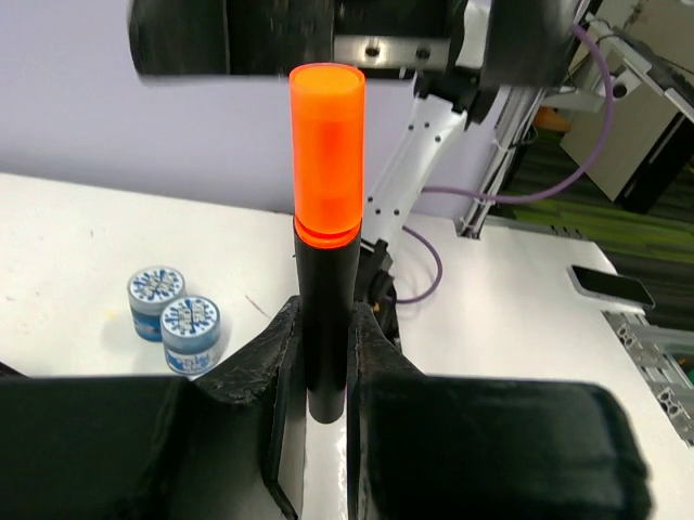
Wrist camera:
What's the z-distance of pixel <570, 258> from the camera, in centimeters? It's roughly 84.5 cm from the lens.
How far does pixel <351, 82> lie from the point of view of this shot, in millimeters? Pixel <351, 82> sits about 78 mm away.
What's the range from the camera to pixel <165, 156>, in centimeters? Depth: 74.4 cm.
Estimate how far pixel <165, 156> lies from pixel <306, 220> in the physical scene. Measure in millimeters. About 741 mm.
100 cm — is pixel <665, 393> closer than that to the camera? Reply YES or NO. YES
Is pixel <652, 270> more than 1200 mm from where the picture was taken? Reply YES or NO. YES
